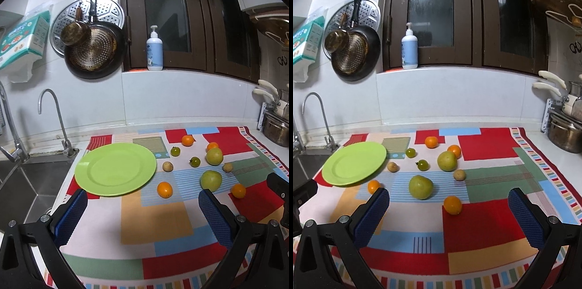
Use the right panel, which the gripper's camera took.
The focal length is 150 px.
Would you mind estimating how wide the big green fruit seen at column 420, row 187 is? Use a full sentence. Answer: A gripper closing on the big green fruit seen at column 420, row 187 needs an opening of about 5.0 centimeters.
Which is further off, the big green fruit seen at column 420, row 187 or the patchwork cloth seen at column 484, row 146? Use a full sentence. Answer: Between the big green fruit seen at column 420, row 187 and the patchwork cloth seen at column 484, row 146, the object deeper in the scene is the patchwork cloth.
